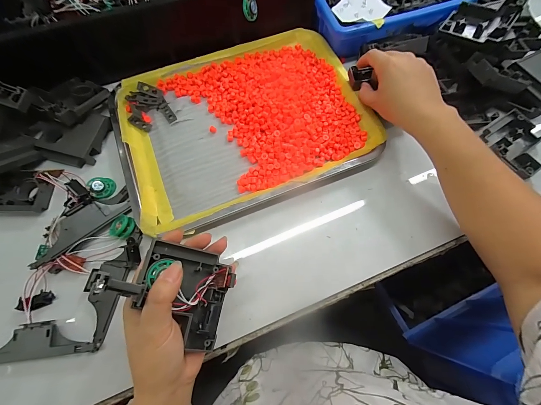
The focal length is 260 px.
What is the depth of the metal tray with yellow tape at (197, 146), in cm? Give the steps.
Edge pixels: (127, 191), (378, 117)
Actual span ≈ 37.6 cm
Span in the image = √((378 − 127)² + (191 − 117)²) = 262 px
Distance from the camera = focal length × actual span ÷ span in the image = 260 × 37.6 ÷ 262 = 37.3 cm
